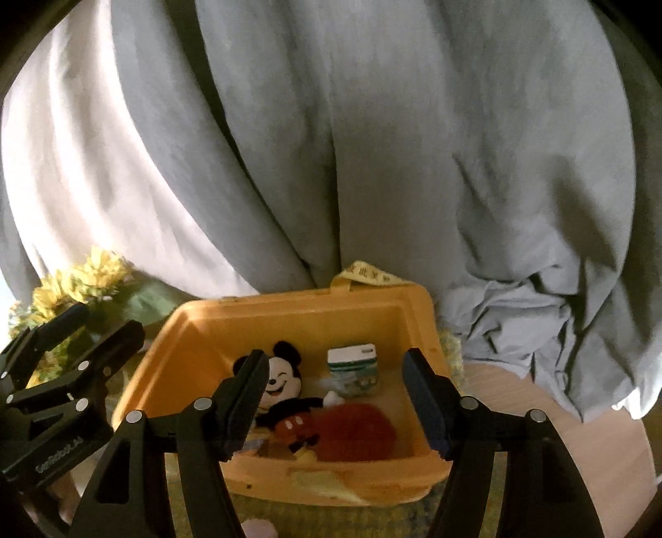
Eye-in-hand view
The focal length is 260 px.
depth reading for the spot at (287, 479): 0.11 m
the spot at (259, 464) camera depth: 0.12 m
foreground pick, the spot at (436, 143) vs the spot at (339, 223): the spot at (436, 143)
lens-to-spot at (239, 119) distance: 0.18 m
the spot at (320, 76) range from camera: 0.16 m
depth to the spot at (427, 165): 0.18 m
